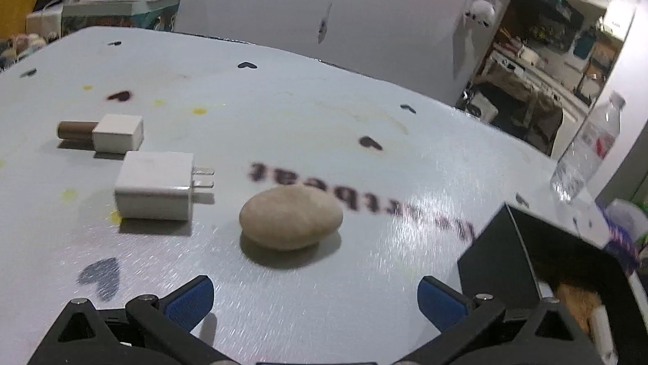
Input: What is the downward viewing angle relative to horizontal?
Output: 37°
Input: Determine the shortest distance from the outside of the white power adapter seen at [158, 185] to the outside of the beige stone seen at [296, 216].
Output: 22 mm
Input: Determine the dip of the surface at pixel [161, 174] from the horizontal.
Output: 0°
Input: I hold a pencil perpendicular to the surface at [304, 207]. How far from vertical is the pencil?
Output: 12°
